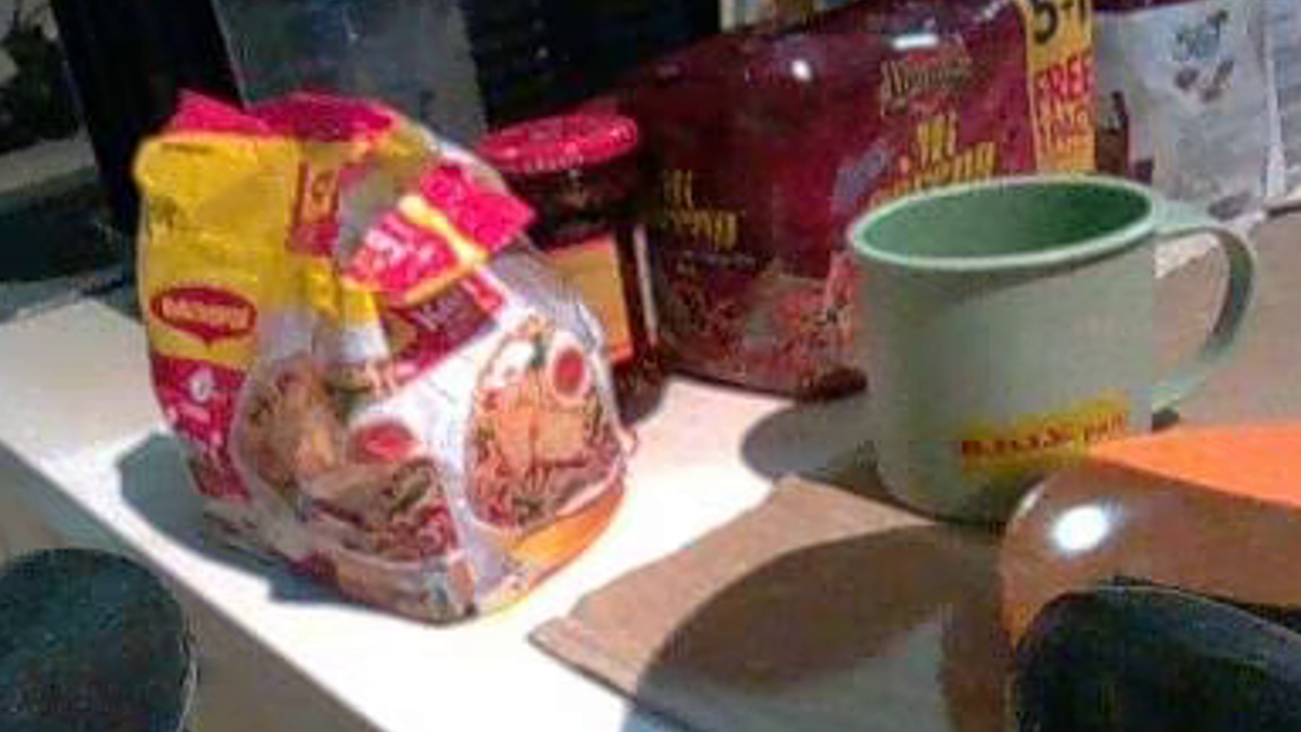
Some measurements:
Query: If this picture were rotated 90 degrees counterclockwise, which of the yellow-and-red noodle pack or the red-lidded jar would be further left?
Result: the red-lidded jar
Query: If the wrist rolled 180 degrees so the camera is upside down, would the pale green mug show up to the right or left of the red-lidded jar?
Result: left
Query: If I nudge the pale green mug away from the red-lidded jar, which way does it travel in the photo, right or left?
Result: right
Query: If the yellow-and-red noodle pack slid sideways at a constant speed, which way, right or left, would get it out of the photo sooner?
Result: left
